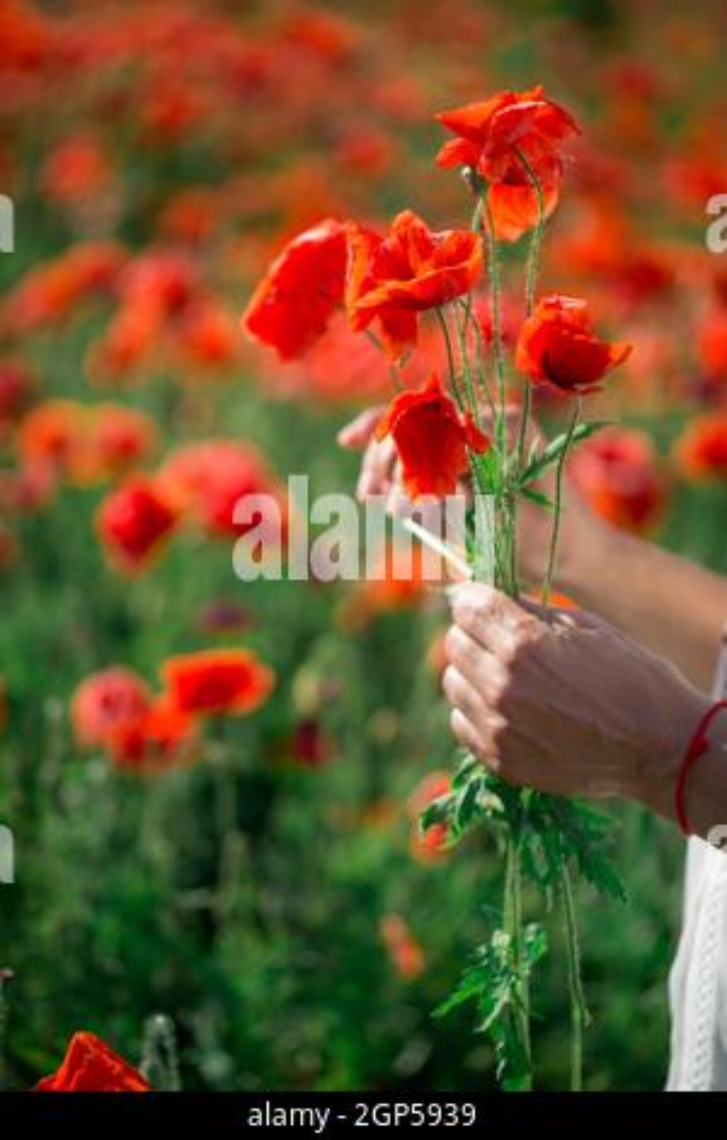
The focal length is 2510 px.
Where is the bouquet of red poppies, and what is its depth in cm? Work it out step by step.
Location: (490, 466)
Endpoints: (439, 117), (527, 1085)
Span in pixels = sqrt((527 - 439)^2 + (1085 - 117)^2) = 972 px
Physical span ≈ 40.0 cm
Depth = focal length * physical span / span in pixels = 2510 * 40.0 / 972 = 103.3 cm
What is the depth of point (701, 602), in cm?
134.9
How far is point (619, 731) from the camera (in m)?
1.031
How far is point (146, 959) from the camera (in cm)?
154.0
